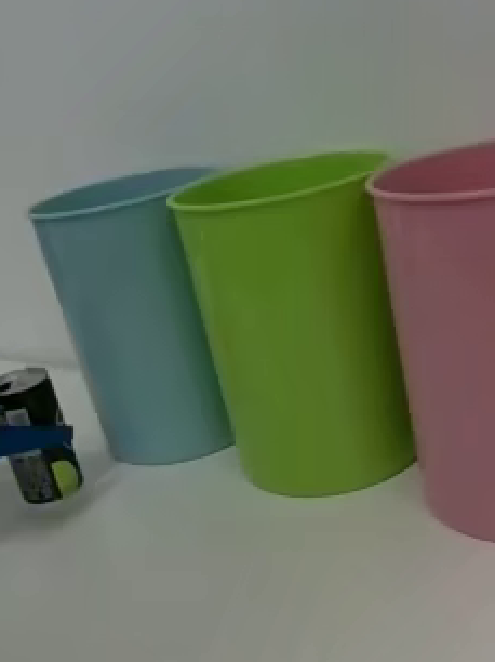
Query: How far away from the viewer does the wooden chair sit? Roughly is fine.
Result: Wooden chair not visible.
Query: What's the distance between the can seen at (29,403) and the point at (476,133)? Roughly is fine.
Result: 37 centimetres.
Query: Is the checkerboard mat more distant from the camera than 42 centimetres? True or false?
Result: No checkerboard mat in view.
